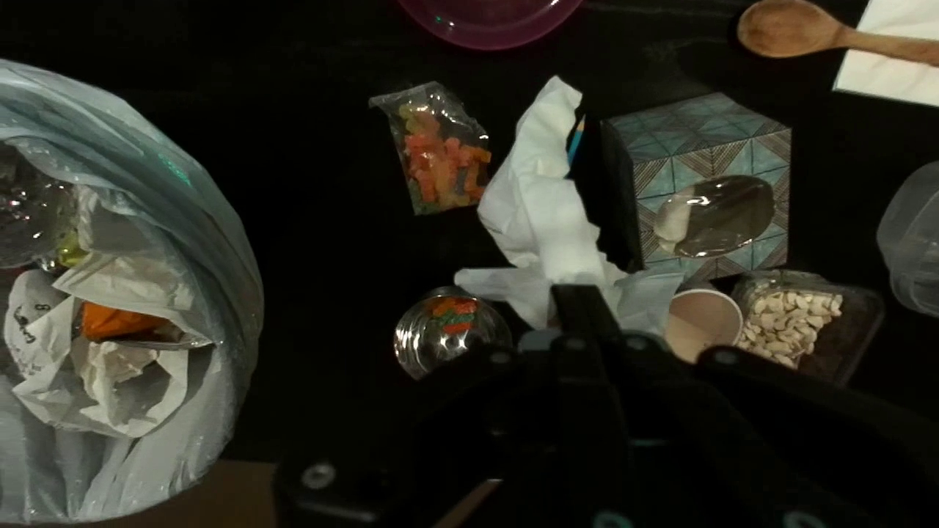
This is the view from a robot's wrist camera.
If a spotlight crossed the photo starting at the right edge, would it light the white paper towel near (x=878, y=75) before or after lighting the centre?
before
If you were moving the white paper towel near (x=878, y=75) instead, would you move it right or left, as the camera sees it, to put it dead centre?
left
